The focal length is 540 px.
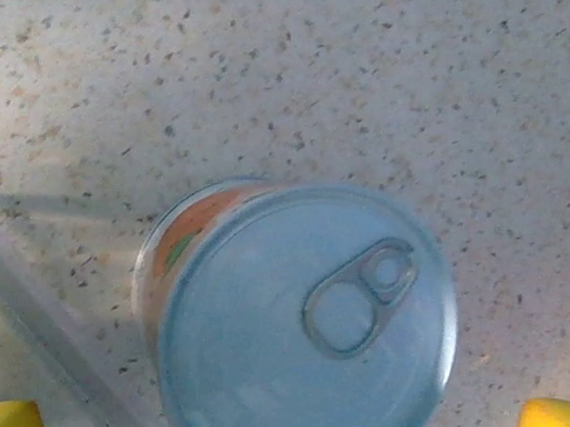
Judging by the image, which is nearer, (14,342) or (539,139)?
(14,342)

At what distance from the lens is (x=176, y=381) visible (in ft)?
0.374

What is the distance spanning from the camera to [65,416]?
0.163 meters

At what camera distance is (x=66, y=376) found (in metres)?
0.162

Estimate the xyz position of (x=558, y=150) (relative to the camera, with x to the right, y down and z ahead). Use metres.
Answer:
(0.113, -0.026, 0.226)

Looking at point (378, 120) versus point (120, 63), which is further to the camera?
point (378, 120)

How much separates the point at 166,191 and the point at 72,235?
0.031 m

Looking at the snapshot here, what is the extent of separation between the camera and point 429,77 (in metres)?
0.200

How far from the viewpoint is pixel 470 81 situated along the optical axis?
207 mm

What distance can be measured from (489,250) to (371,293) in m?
0.108

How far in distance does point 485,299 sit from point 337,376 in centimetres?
11.4

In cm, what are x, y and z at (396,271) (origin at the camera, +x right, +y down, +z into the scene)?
(2.7, 1.4, 13.0)

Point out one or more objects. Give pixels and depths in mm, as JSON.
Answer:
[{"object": "pull-tab can", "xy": [304, 331], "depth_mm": 124}]

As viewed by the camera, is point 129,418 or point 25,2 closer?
point 25,2

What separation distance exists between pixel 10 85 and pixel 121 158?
3.6 cm

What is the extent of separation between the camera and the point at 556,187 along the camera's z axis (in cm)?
22.7

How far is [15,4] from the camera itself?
149 mm

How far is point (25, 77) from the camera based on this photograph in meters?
0.152
